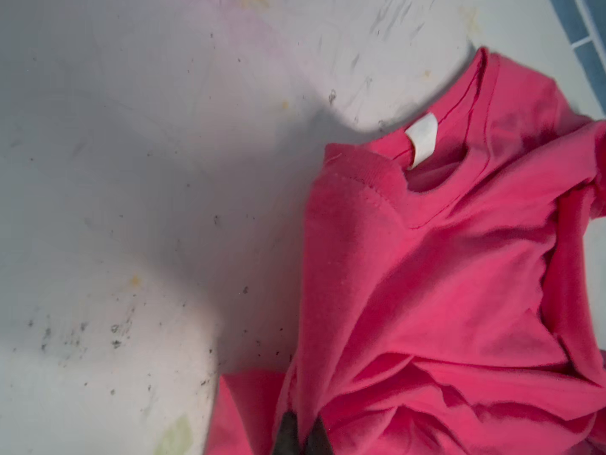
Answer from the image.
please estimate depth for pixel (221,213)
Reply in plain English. 15 cm.
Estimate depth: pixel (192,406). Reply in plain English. Pixel (192,406) sits about 13 cm away.
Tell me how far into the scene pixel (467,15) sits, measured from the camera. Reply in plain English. About 25 cm from the camera.
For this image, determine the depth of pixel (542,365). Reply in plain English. Around 25 cm.
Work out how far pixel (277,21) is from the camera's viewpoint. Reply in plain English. Maybe 17 cm.
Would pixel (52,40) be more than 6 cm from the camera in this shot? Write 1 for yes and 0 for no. 1
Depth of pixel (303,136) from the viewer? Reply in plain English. 17 cm or so.
